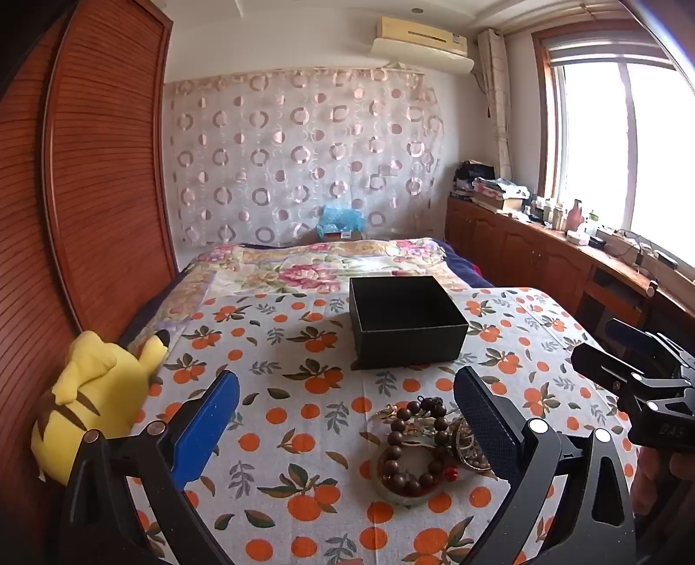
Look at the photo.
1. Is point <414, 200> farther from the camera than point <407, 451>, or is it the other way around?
Point <414, 200>.
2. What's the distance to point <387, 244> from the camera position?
154 cm.
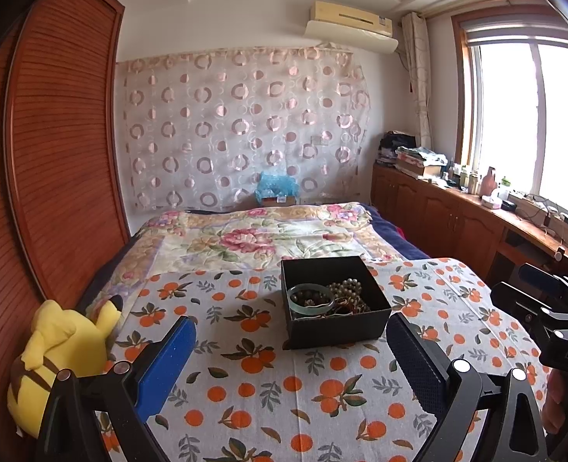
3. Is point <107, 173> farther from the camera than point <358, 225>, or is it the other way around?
Point <358, 225>.
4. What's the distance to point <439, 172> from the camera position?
162 cm.
